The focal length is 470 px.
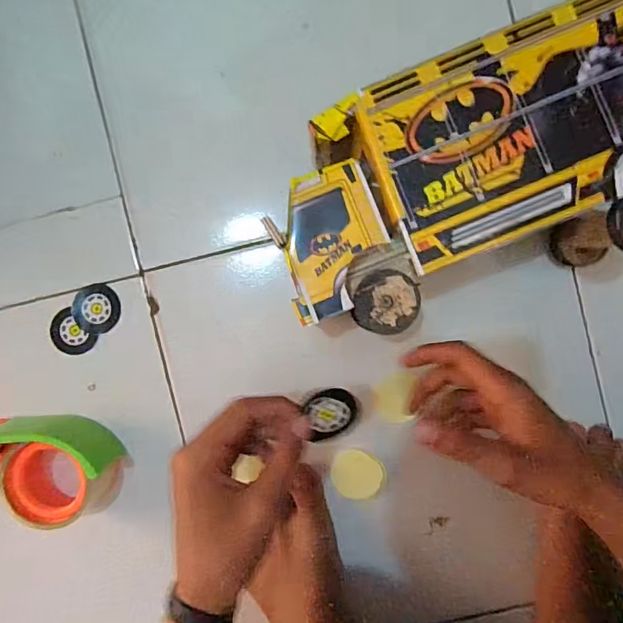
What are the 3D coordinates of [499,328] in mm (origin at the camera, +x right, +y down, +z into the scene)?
(179, 17, 450)

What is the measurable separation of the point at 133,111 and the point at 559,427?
1.571ft

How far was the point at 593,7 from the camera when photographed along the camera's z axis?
31.5 centimetres

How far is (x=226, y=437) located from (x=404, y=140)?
0.758ft

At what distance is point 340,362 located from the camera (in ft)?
1.514

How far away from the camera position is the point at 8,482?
42.4 centimetres

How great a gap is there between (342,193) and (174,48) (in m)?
0.292

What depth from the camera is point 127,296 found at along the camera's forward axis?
1.526ft

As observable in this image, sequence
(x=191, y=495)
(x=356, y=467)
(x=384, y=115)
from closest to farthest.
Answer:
1. (x=191, y=495)
2. (x=384, y=115)
3. (x=356, y=467)

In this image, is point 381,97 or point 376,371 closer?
point 381,97

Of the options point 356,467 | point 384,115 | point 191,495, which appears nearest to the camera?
point 191,495

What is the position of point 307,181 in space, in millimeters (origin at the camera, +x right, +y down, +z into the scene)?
(-3, -93, 343)

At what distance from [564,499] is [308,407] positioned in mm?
197

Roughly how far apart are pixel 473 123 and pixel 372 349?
0.222 metres

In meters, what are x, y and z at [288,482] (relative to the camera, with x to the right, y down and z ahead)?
(-0.015, 0.112, 0.310)

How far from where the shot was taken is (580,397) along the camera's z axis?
446 millimetres

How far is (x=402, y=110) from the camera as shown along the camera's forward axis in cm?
32.1

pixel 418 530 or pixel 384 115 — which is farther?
pixel 418 530

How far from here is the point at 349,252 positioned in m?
0.343

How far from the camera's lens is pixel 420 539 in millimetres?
453

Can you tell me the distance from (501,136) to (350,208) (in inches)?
4.35

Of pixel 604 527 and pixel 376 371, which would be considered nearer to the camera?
pixel 604 527

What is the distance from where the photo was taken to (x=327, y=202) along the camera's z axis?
0.343m
